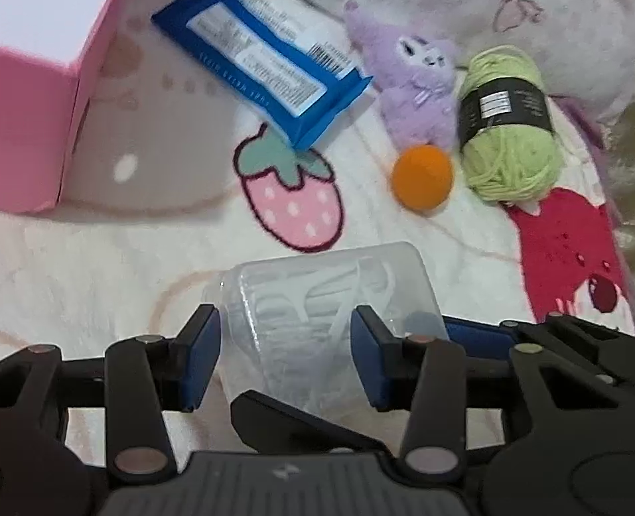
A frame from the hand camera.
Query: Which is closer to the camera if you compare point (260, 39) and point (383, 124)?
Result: Point (260, 39).
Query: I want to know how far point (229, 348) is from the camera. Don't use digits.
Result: Sixteen centimetres.
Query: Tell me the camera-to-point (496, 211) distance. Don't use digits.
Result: Thirty-six centimetres.
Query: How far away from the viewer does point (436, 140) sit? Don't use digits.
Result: Thirty-three centimetres.
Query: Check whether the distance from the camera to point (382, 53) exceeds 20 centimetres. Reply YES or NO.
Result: YES.
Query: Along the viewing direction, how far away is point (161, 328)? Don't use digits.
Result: Twenty-one centimetres.
